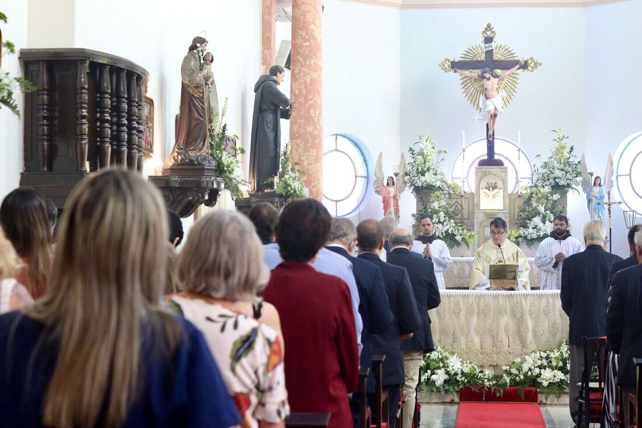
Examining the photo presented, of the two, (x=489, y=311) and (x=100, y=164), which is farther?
(x=489, y=311)

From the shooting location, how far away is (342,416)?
3.81m

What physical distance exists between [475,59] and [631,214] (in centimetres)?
504

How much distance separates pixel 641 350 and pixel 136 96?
12.2 feet

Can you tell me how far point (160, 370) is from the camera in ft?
5.67

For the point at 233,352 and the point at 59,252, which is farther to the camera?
the point at 233,352

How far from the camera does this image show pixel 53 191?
5.62 meters

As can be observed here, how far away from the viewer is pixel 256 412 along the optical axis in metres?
2.64

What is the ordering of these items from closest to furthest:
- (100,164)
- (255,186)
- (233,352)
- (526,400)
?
(233,352) < (100,164) < (526,400) < (255,186)

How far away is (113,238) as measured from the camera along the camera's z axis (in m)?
1.73

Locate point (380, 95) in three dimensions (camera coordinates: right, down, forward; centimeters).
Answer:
(143, -283, 2100)

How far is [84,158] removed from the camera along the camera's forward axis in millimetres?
5664

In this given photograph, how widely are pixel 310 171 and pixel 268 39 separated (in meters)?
4.15

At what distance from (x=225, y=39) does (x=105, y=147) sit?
7130 millimetres

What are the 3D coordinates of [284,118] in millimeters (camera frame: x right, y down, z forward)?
(-514, -1354, 12367)

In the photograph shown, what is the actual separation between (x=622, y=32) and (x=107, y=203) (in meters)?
20.6

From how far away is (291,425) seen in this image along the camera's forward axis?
3.27m

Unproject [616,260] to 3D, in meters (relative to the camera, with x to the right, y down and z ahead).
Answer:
(2.59, 0.41, 7.68)

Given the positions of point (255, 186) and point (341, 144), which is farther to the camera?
point (341, 144)

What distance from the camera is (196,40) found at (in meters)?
8.87

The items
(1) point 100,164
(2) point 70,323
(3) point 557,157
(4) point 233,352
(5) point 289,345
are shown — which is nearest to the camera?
(2) point 70,323

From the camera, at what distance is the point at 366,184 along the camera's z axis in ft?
68.1

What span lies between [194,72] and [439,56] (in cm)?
1350
